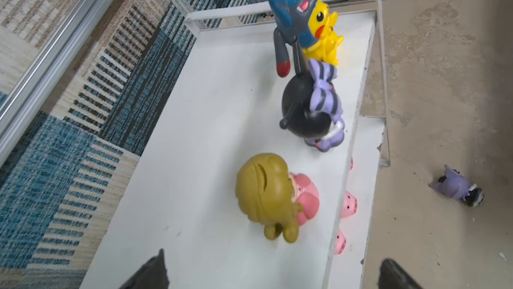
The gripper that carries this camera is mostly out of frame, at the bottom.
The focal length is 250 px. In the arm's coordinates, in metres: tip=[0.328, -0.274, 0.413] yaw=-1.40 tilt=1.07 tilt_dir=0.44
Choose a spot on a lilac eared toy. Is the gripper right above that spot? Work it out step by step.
Lilac eared toy: pixel (323, 72)
Where the gripper would land: (319, 279)
Error right in the image ≈ 0.029 m
Error up in the image ≈ 0.085 m
Image right, in the arm's axes = (cos(yaw), sin(yaw)) = (cos(-1.40), sin(-1.40)) = (0.170, -0.985)
Image up, in the arm's axes = (-sin(yaw), cos(yaw)) = (0.985, 0.170)
Move = error right × image right + error up × image up = 0.029 × (0.170, -0.985) + 0.085 × (0.985, 0.170) = (0.089, -0.014) m
New position = tip + move = (0.328, -0.274) + (0.089, -0.014) = (0.417, -0.288) m
Length of the move = √(0.089² + (-0.014)²) = 0.090 m
Lined up (within 0.02 m)? 0.090 ≥ 0.02, so no
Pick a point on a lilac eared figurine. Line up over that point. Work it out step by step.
Lilac eared figurine: pixel (454, 185)
Where the gripper would land: (319, 279)
Error right in the image ≈ 0.137 m
Error up in the image ≈ 0.120 m
Image right, in the arm's axes = (cos(yaw), sin(yaw)) = (cos(-1.40), sin(-1.40)) = (0.170, -0.985)
Image up, in the arm's axes = (-sin(yaw), cos(yaw)) = (0.985, 0.170)
Move = error right × image right + error up × image up = 0.137 × (0.170, -0.985) + 0.120 × (0.985, 0.170) = (0.141, -0.115) m
New position = tip + move = (0.328, -0.274) + (0.141, -0.115) = (0.469, -0.389) m
Length of the move = √(0.141² + (-0.115)²) = 0.182 m
Lined up to begin with (within 0.02 m)? 0.182 ≥ 0.02, so no
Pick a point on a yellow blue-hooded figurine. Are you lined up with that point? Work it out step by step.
Yellow blue-hooded figurine: pixel (304, 20)
Where the gripper would land: (319, 279)
Error right in the image ≈ 0.021 m, ignoring height (the point only appears left of the landing spot because of the viewpoint)
Error up in the image ≈ 0.133 m
Image right, in the arm's axes = (cos(yaw), sin(yaw)) = (cos(-1.40), sin(-1.40)) = (0.170, -0.985)
Image up, in the arm's axes = (-sin(yaw), cos(yaw)) = (0.985, 0.170)
Move = error right × image right + error up × image up = 0.021 × (0.170, -0.985) + 0.133 × (0.985, 0.170) = (0.135, 0.002) m
New position = tip + move = (0.328, -0.274) + (0.135, 0.002) = (0.463, -0.272) m
Length of the move = √(0.135² + 0.002²) = 0.135 m
Lined up (within 0.02 m)? 0.135 ≥ 0.02, so no
